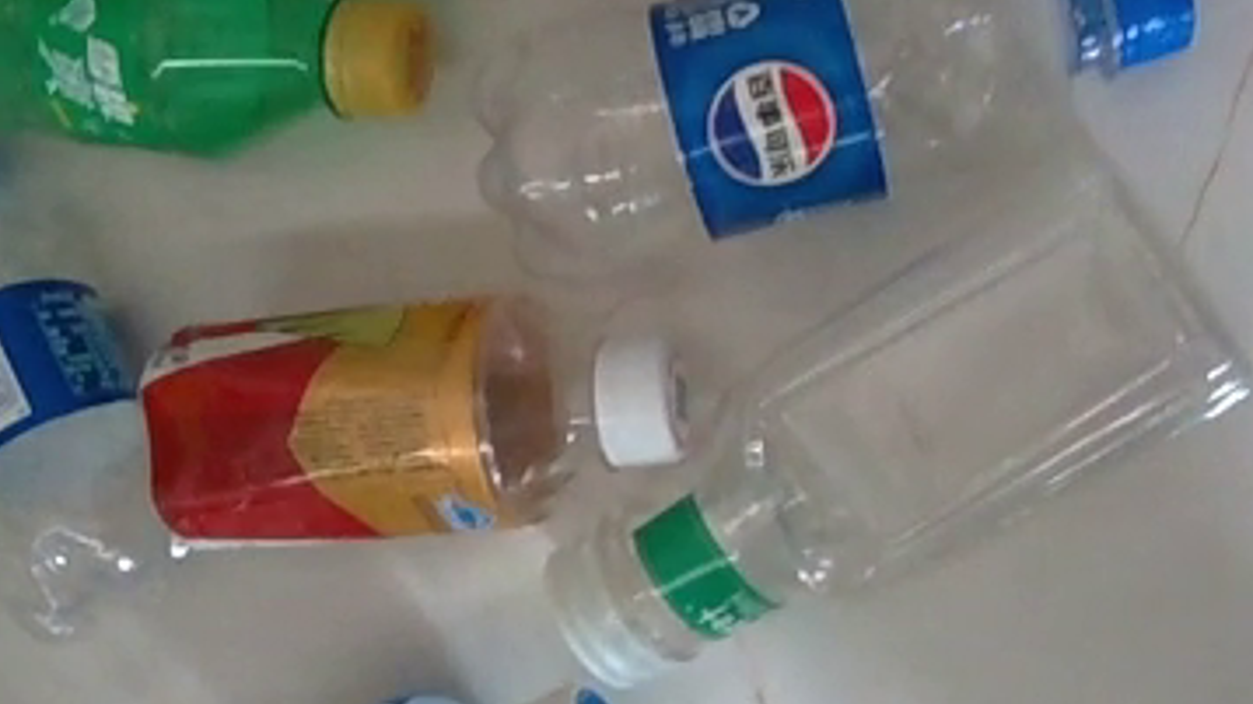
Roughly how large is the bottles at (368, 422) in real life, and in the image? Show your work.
Actual size ≈ 13.0 cm
Edge pixels: (150, 441), (680, 397)
Size in pixels = sqrt((680 - 150)^2 + (441 - 397)^2) = 532 px
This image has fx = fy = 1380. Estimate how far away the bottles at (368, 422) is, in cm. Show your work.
Depth = focal length * actual size / size in pixels = 1380 * 13.0 / 532 = 33.7 cm
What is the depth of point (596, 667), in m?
0.325
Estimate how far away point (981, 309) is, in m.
0.272
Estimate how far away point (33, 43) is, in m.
0.346
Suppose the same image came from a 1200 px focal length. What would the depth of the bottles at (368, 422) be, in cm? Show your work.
Depth = focal length * actual size / size in pixels = 1200 * 13.0 / 532 = 29.3 cm
